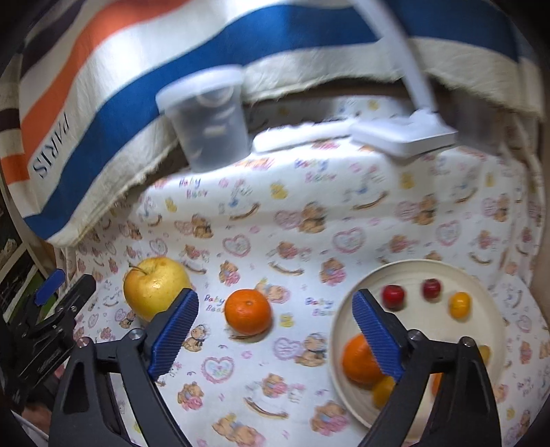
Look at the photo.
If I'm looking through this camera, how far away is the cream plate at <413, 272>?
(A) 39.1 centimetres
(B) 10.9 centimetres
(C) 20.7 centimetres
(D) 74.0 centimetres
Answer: C
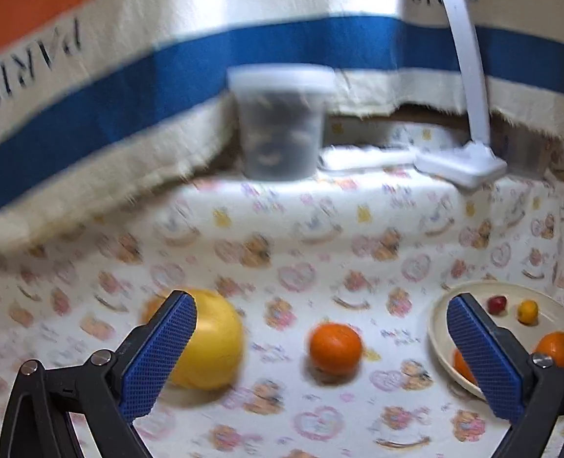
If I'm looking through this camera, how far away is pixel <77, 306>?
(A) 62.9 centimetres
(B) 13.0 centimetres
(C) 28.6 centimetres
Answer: C
